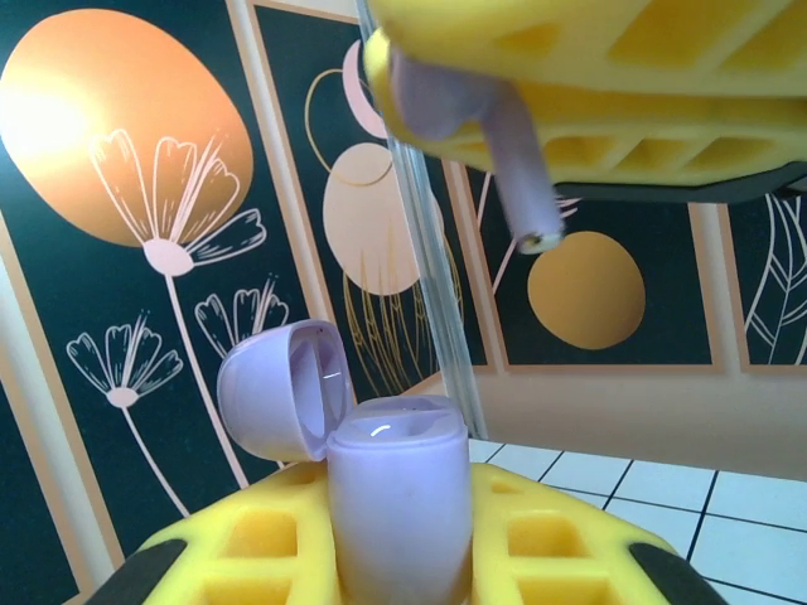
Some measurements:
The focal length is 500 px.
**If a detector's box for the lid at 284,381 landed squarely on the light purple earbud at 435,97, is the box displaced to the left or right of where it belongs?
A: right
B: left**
A: right

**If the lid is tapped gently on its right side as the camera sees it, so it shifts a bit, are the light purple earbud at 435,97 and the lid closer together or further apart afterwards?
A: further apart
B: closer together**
A: further apart

